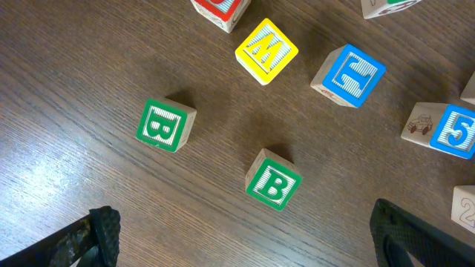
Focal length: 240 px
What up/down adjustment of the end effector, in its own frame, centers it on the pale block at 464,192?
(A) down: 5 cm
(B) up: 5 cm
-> A
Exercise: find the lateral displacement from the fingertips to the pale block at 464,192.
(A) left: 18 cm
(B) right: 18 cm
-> B
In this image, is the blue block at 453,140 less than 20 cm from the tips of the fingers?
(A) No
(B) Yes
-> B
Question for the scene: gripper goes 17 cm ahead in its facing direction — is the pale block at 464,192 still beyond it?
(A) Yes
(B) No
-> B
